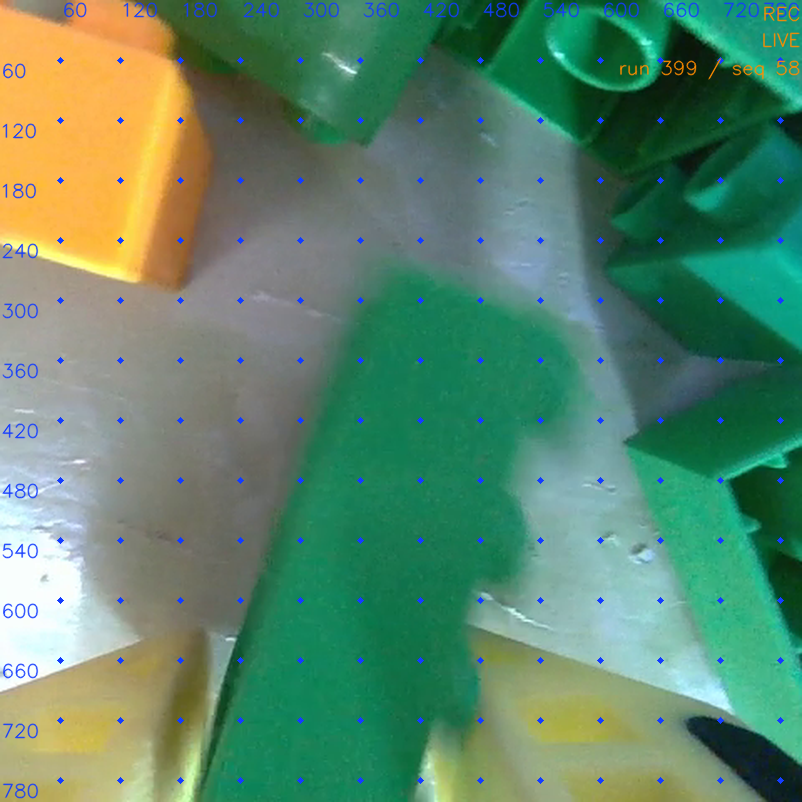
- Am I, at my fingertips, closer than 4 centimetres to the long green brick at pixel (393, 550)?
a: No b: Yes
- b
